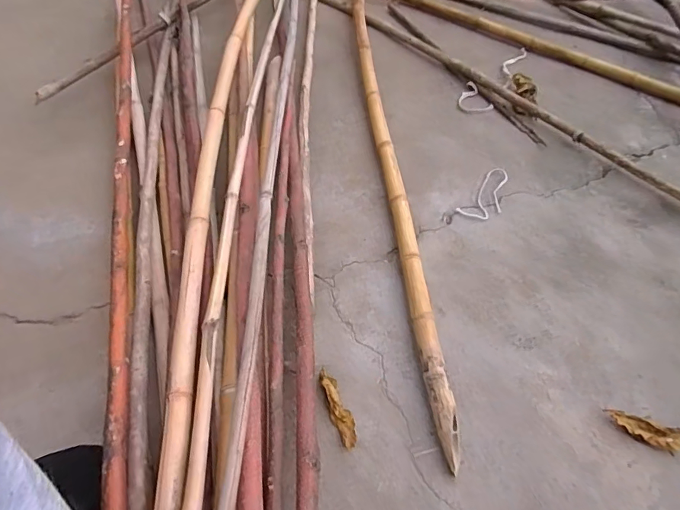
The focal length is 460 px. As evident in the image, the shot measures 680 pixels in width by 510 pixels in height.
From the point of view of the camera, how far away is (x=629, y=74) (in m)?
0.98

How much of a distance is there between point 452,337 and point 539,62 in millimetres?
721

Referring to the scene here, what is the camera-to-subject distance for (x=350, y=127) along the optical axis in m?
0.87

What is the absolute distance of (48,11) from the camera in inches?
40.30

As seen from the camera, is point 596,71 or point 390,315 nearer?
point 390,315

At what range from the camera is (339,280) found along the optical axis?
26.46 inches

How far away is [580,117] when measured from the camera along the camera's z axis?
912 mm

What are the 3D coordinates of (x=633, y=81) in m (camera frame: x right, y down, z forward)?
(0.613, -0.364, 0.975)

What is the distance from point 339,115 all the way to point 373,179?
0.599 ft

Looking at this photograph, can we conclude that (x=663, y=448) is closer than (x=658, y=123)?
Yes

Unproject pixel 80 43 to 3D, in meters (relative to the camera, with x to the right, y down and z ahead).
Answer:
(-0.530, -0.432, 0.915)

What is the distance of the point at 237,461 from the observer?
41.2 cm

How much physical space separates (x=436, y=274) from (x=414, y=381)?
0.564 feet

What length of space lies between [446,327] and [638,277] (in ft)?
1.00

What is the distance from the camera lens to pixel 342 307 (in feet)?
2.12

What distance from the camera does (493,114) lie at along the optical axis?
35.58 inches

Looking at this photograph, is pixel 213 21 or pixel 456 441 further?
pixel 213 21

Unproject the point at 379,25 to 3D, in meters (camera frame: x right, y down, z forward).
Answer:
(0.091, -0.536, 1.067)

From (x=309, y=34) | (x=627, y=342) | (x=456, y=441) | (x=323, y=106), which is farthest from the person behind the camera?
(x=309, y=34)

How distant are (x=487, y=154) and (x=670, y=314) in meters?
0.37

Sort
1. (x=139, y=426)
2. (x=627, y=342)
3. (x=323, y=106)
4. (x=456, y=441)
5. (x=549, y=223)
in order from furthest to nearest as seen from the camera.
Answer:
(x=323, y=106)
(x=549, y=223)
(x=627, y=342)
(x=456, y=441)
(x=139, y=426)

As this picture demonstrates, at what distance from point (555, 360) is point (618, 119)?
571mm

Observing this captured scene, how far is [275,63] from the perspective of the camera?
2.995ft
